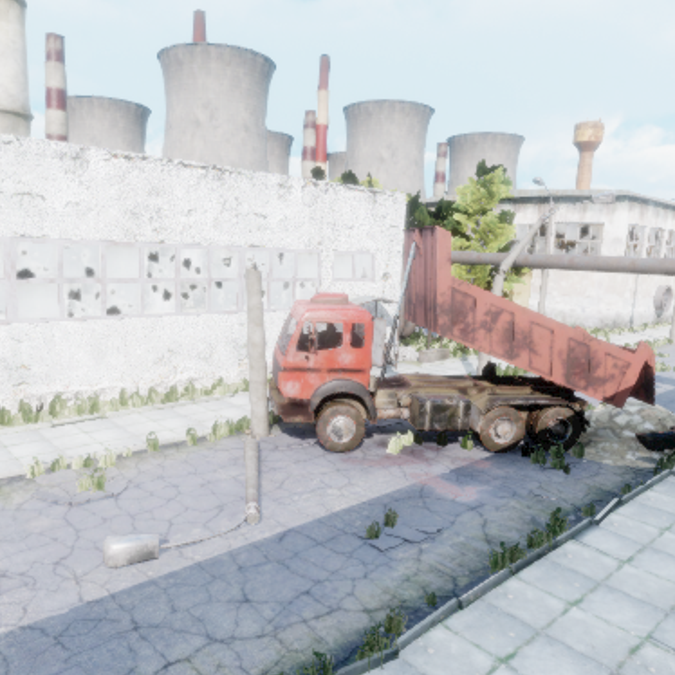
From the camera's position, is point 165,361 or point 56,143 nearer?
point 56,143

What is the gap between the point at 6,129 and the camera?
31.6m

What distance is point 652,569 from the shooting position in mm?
10221

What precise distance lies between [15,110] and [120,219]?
19.8 m

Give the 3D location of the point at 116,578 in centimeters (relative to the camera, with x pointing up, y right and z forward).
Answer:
(-376, -346, 881)

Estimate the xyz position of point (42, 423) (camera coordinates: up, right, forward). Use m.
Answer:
(-2.38, -8.18, 15.53)

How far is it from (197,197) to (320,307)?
26.8ft

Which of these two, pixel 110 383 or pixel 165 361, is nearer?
pixel 110 383

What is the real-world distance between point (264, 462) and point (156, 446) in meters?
2.80

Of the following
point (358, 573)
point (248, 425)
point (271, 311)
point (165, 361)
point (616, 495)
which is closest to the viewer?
point (358, 573)

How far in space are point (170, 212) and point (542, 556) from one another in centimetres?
1517

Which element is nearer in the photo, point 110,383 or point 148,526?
point 148,526

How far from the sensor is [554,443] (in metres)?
15.8

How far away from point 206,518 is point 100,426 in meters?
6.60

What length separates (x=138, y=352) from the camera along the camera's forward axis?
1911 centimetres

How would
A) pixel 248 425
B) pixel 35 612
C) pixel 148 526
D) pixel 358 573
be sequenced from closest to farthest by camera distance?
1. pixel 35 612
2. pixel 358 573
3. pixel 148 526
4. pixel 248 425

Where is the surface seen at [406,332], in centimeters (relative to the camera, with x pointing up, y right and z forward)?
(22, 352, 3012)

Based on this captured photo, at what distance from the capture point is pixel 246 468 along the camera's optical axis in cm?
1292

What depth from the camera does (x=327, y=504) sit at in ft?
39.1

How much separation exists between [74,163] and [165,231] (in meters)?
3.49

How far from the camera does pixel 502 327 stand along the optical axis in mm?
14926

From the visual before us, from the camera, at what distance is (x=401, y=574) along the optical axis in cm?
949

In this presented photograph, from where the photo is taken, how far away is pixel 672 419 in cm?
1709
